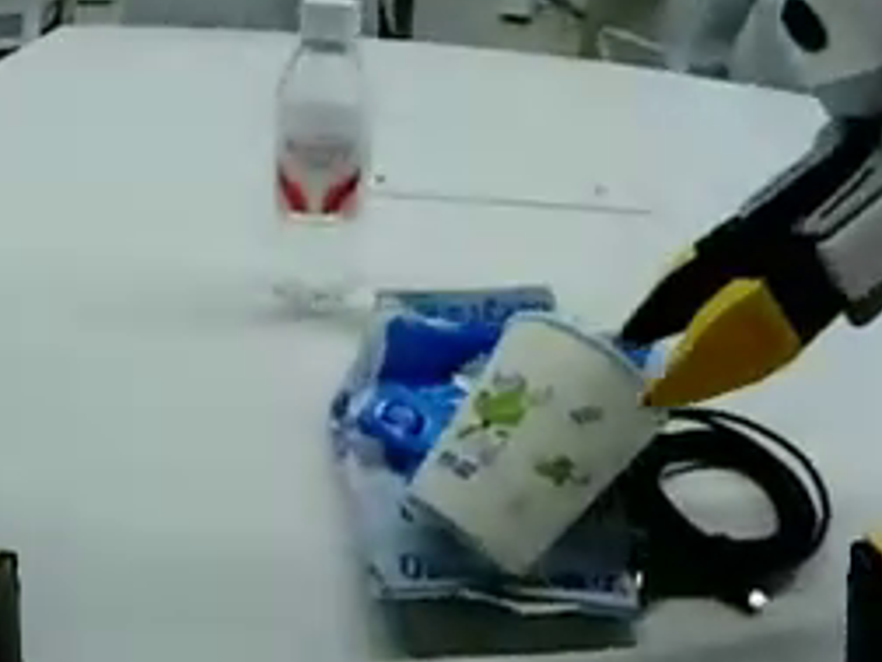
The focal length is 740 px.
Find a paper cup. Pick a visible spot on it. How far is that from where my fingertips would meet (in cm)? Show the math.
Where the fingertips would meet: at (420, 515), depth: about 12.4 cm
Paper cup: at (547, 429), depth: about 24.5 cm
Forward = object depth - fingertip depth = 24.5 - 12.4 = 12.1 cm
Right of the fingertips: about 4.1 cm
Down from the fingertips: about 1.8 cm
Total distance = sqrt(forward^2 + right^2 + down^2) = sqrt(12.1^2 + 4.1^2 + 1.8^2) = 12.9 cm
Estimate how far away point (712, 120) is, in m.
0.954
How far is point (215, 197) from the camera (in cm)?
55.8
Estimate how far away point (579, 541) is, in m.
0.279
